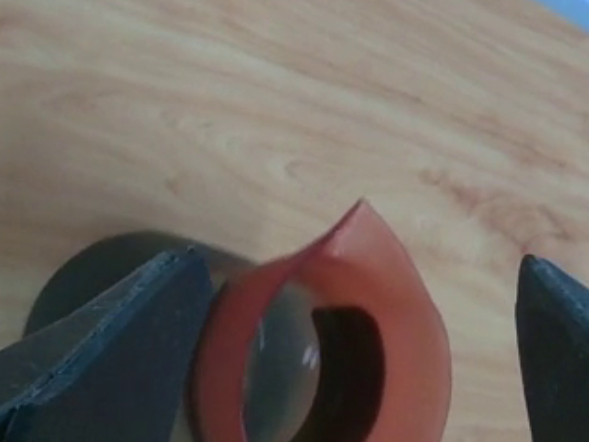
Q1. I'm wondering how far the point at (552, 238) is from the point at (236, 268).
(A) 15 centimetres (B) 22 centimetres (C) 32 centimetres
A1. (B) 22 centimetres

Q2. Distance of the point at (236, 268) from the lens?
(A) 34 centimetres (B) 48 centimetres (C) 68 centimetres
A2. (A) 34 centimetres

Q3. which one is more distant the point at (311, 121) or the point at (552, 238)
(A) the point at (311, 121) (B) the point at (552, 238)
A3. (B) the point at (552, 238)

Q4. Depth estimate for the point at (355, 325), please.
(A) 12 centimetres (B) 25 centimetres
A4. (B) 25 centimetres

